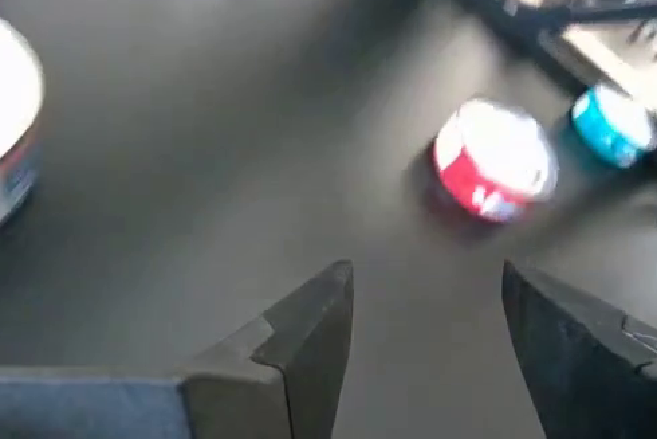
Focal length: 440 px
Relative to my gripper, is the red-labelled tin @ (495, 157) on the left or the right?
Right
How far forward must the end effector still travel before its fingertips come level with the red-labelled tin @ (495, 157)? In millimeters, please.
Approx. 181 mm
